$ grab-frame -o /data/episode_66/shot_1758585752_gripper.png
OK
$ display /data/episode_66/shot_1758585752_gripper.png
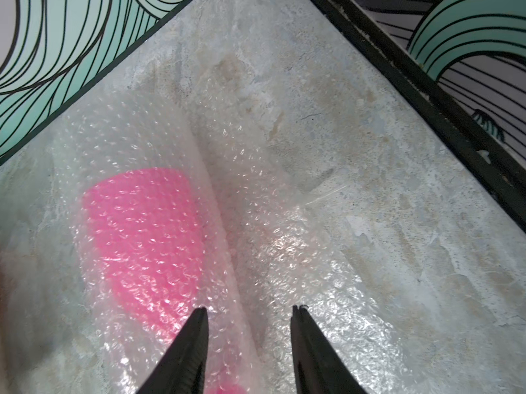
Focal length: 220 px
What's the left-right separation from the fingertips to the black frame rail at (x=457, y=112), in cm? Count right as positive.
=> 18.6
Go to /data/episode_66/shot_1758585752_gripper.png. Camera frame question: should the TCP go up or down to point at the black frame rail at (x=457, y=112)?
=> up
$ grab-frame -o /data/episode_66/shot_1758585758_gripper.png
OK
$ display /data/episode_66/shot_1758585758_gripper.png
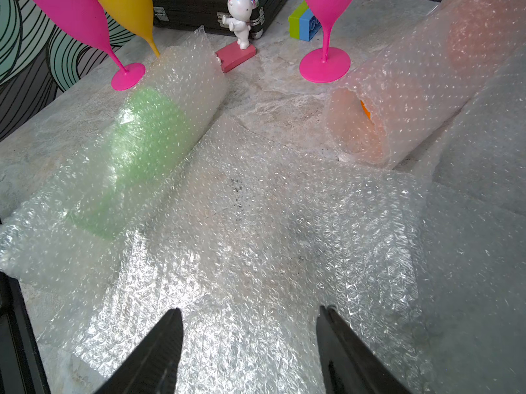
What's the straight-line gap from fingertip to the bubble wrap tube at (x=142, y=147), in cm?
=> 22.0
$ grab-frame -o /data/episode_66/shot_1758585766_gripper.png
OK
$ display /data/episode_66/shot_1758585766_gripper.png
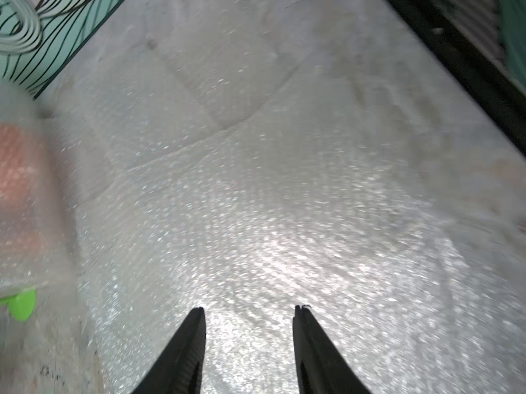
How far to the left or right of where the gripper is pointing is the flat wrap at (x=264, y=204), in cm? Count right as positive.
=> 2.3
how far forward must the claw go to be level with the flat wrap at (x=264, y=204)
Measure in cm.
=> 15.4
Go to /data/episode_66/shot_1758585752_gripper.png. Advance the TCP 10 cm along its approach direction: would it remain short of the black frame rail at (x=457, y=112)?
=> yep
